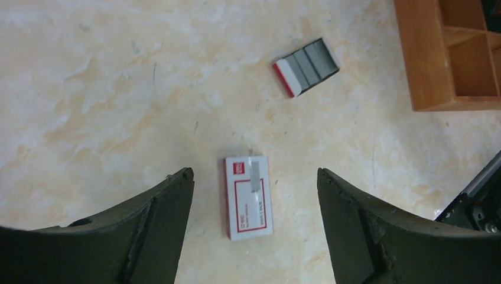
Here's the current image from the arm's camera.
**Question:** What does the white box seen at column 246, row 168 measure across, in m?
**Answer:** Roughly 0.039m.

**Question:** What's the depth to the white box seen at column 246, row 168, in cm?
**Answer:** About 21.9cm from the camera.

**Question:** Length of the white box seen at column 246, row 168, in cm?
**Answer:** Maybe 6.8cm.

